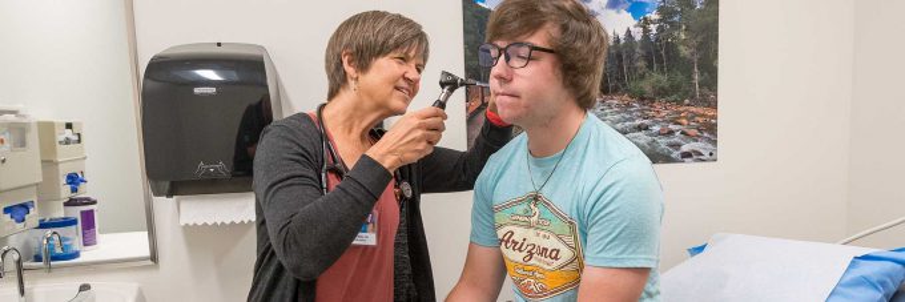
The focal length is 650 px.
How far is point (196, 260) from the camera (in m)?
1.977
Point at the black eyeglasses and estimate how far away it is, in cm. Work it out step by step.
Location: (510, 53)
Edge pixels: (478, 56), (555, 51)
Apparent span = √((555 - 478)² + (56 - 51)²) = 77 px
Actual span ≈ 14.6 cm
Distance from the camera = focal length · actual span / apparent span = 650 · 14.6 / 77 = 123.2 cm
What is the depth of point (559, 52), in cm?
121.5
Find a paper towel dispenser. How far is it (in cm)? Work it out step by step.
Location: (205, 116)
Edge pixels: (171, 196), (236, 44)
Apparent span = √((236 - 171)² + (196 - 44)²) = 165 px
Actual span ≈ 43.0 cm
Distance from the camera = focal length · actual span / apparent span = 650 · 43.0 / 165 = 169.4 cm
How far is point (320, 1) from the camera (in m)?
1.967
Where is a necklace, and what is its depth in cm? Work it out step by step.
Location: (548, 176)
Edge pixels: (531, 197), (576, 135)
Apparent span = √((576 - 531)² + (197 - 135)²) = 77 px
Actual span ≈ 15.7 cm
Distance from the camera = focal length · actual span / apparent span = 650 · 15.7 / 77 = 132.5 cm
